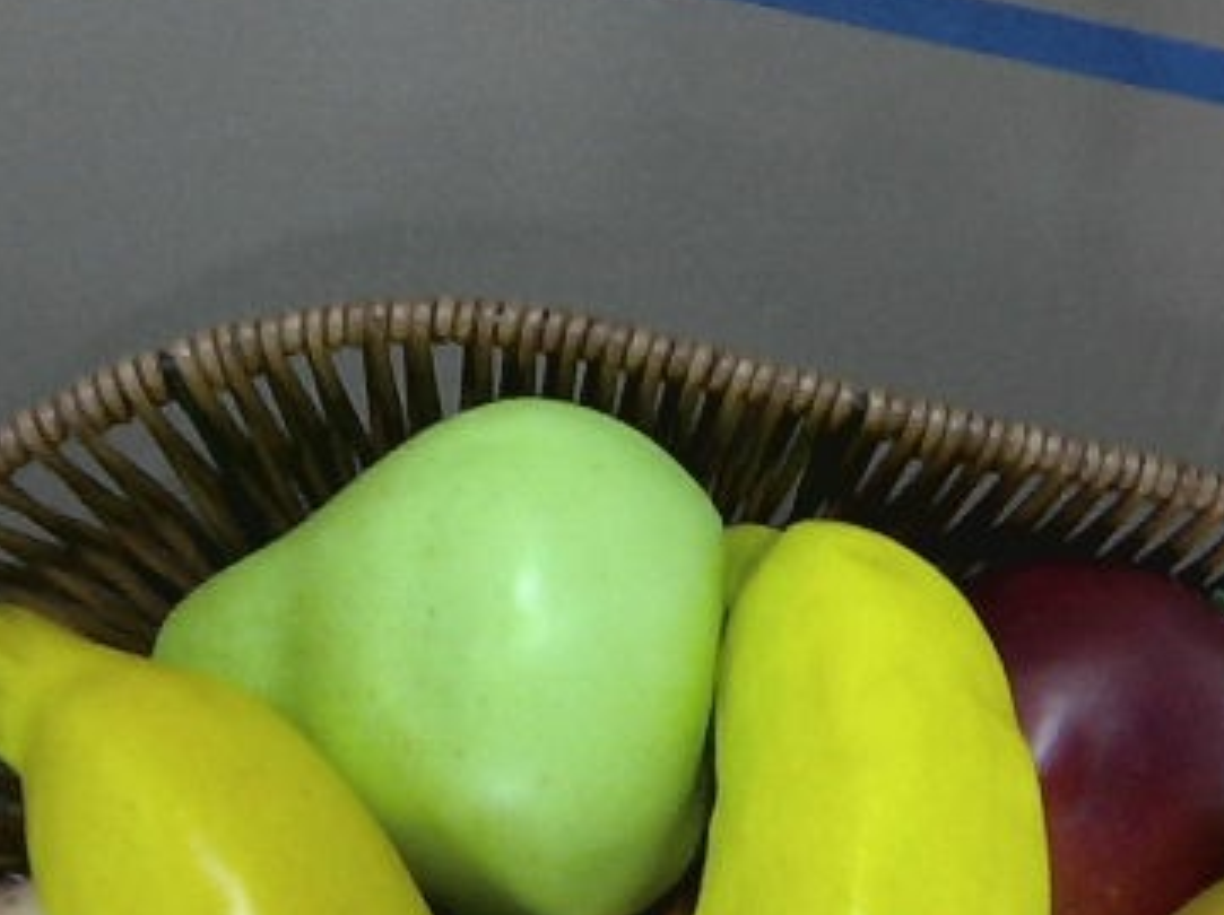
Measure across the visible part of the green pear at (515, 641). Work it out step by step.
Physical span ≈ 6.1 cm
Opposite edges: (370, 807), (675, 460)
Span in the image = √((675 - 370)² + (807 - 460)²) = 462 px
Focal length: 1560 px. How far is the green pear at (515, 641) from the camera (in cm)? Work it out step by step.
Distance from the camera = focal length · physical span / span in the image = 1560 · 6.1 / 462 = 20.6 cm
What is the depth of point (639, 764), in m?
0.198
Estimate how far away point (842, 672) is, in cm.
18.5
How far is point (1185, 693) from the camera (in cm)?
21.9
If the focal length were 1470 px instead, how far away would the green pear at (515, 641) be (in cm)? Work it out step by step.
Distance from the camera = focal length · physical span / span in the image = 1470 · 6.1 / 462 = 19.4 cm
